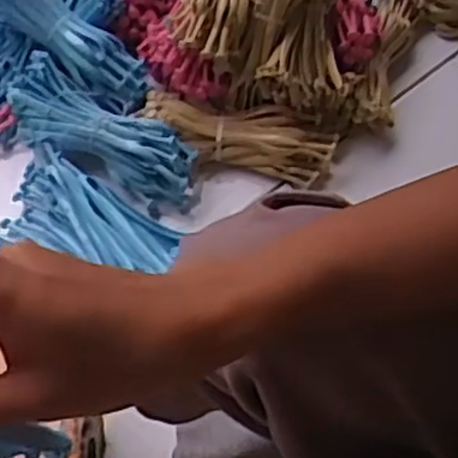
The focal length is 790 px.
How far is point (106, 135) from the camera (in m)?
0.822
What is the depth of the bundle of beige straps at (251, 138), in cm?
88.9
